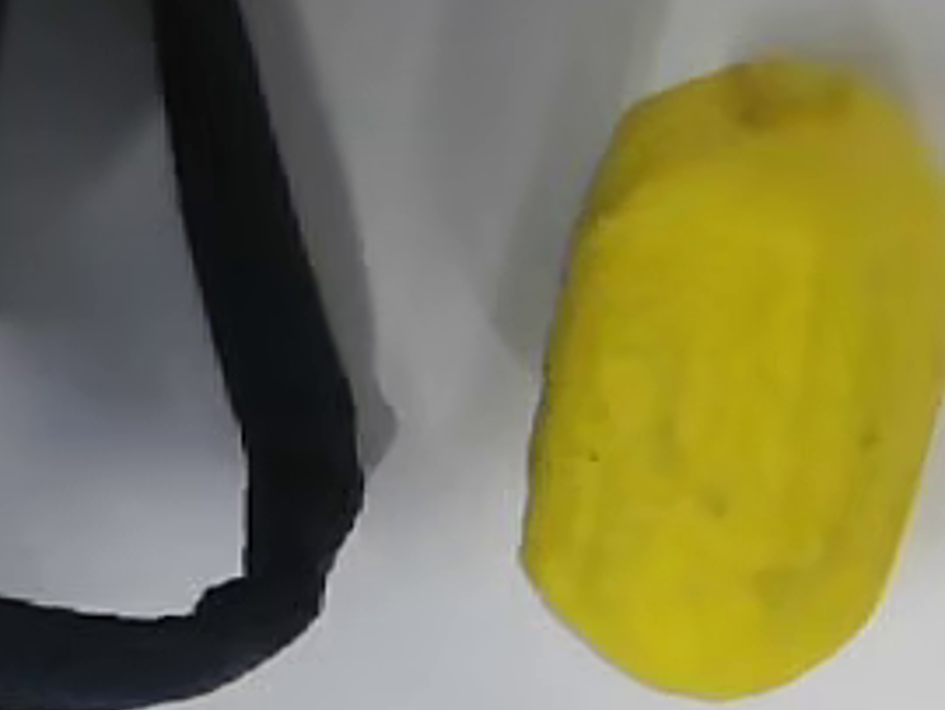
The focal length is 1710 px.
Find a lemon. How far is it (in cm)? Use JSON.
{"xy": [771, 264], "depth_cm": 17.3}
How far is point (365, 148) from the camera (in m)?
0.227
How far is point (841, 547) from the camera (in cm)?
18.3
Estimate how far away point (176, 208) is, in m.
0.238
